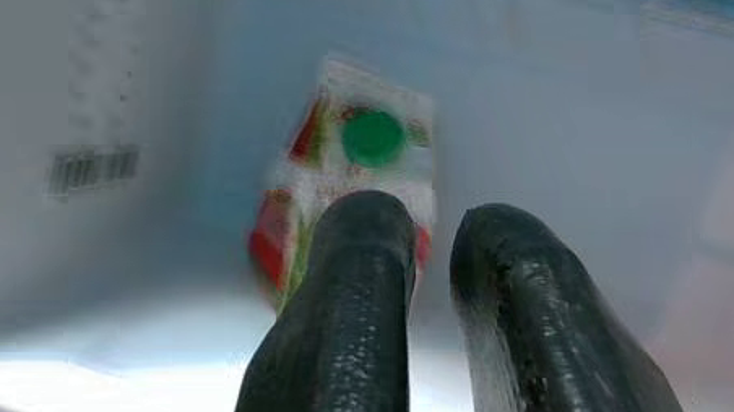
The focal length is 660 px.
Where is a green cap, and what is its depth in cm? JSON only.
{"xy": [374, 137], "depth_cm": 32.3}
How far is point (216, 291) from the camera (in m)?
0.301
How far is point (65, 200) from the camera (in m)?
0.267
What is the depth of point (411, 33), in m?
0.360
